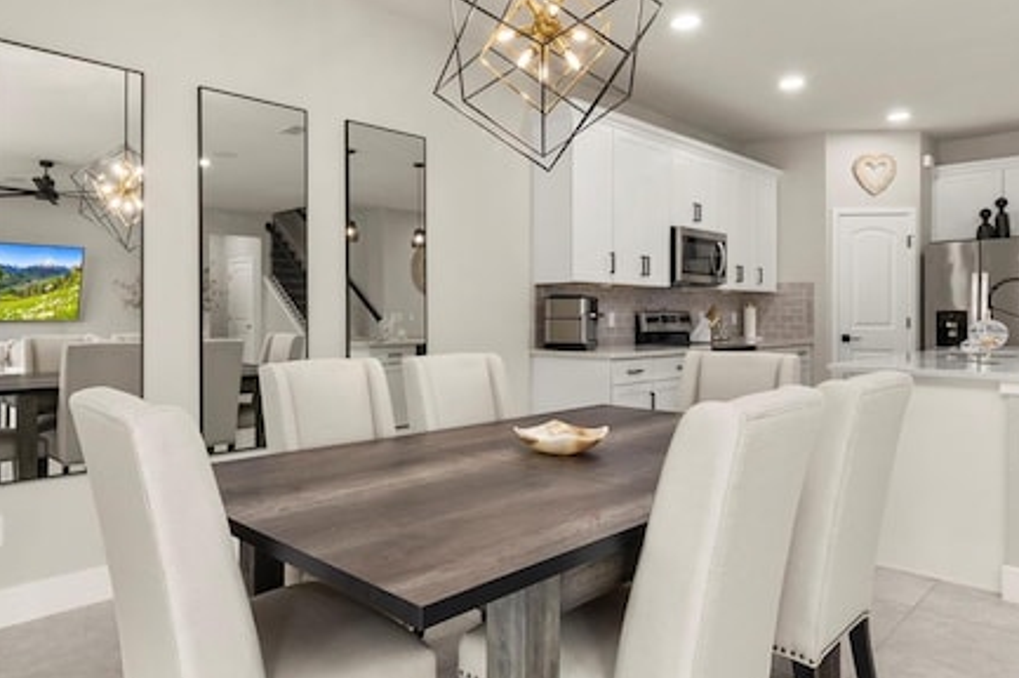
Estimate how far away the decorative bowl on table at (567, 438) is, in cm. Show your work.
Endpoints: (513, 431), (605, 438)
Actual size ≈ 25.8 cm
Size in the image = √((605 − 513)² + (438 − 431)²) = 92 px
Focal length ≈ 730 px
Depth = focal length × actual size / size in the image = 730 × 25.8 / 92 = 204.7 cm
